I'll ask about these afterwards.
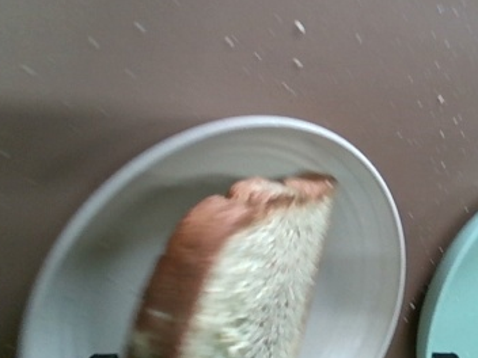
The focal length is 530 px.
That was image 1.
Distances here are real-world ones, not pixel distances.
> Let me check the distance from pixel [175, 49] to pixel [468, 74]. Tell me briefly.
The 3D distance between pixel [175, 49] and pixel [468, 74] comes to 203 mm.
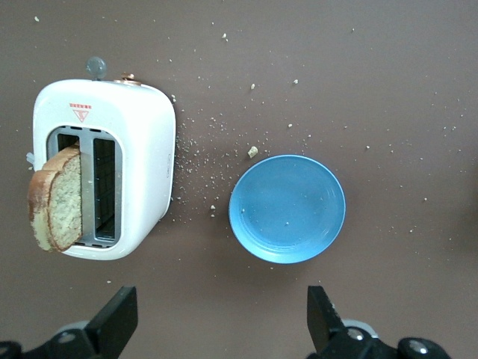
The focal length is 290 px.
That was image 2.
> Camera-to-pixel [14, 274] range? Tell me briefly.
The range from the camera to pixel [14, 274] is 563 mm.
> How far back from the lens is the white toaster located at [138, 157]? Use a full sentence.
The depth of the white toaster located at [138, 157] is 337 mm.
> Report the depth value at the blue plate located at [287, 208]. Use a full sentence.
The blue plate located at [287, 208] appears at a camera distance of 511 mm.
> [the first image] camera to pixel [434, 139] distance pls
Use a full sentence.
Judging by eye, pixel [434, 139] is 329 mm from the camera.
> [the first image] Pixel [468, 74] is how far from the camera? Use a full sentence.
Seen from the camera, pixel [468, 74] lies at a depth of 331 mm.
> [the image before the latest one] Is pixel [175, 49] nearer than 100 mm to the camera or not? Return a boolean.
False
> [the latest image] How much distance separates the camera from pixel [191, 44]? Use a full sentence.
The estimated depth of pixel [191, 44] from the camera is 445 mm.
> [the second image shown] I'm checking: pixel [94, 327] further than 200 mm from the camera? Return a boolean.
False
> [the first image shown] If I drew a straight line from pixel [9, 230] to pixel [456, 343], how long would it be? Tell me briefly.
The distance of pixel [9, 230] from pixel [456, 343] is about 319 mm.
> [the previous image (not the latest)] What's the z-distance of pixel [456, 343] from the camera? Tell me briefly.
The picture puts pixel [456, 343] at a depth of 384 mm.
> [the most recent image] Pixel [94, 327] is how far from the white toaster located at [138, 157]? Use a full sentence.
The direct distance between the white toaster located at [138, 157] and pixel [94, 327] works out to 248 mm.
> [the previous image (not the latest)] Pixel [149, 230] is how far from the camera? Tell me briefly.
Pixel [149, 230] is at a depth of 247 mm.
